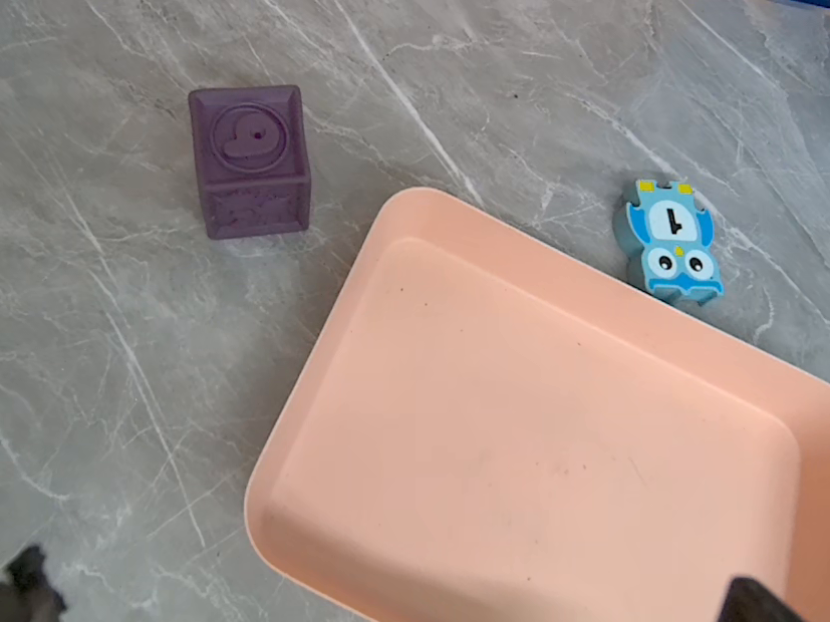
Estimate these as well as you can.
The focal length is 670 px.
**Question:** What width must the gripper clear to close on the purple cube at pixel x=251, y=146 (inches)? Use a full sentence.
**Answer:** From the image, the width of the purple cube at pixel x=251, y=146 is estimated at 2.1 inches.

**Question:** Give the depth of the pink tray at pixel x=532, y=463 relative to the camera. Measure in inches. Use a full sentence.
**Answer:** Seen from the camera, the pink tray at pixel x=532, y=463 lies at a depth of 13.5 inches.

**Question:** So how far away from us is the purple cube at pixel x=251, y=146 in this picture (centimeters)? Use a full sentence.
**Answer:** The purple cube at pixel x=251, y=146 appears at a camera distance of 33.2 centimeters.

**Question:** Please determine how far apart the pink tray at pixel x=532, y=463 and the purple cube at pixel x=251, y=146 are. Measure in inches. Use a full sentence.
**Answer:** In the real scene, the pink tray at pixel x=532, y=463 and the purple cube at pixel x=251, y=146 are separated by 8.1 inches, point to point.

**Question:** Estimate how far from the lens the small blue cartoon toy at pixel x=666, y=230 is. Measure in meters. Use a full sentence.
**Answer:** Along the camera's viewing axis, the small blue cartoon toy at pixel x=666, y=230 is 0.390 meters out.

